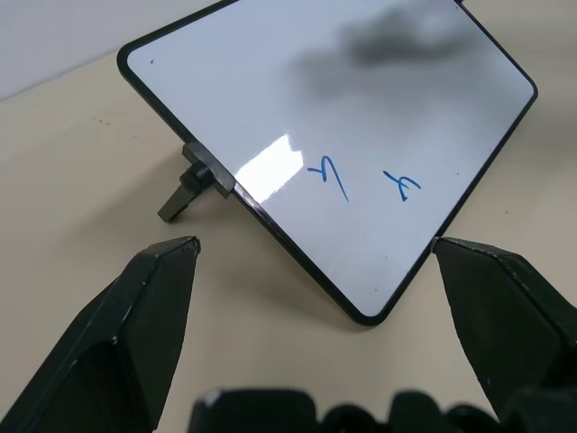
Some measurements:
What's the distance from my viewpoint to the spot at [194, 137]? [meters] 0.187
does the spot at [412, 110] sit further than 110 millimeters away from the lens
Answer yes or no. Yes
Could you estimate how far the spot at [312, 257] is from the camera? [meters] 0.189
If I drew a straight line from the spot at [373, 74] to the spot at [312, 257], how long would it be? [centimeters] 14.2
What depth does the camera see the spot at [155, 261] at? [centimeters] 7.6
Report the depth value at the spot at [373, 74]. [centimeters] 24.7
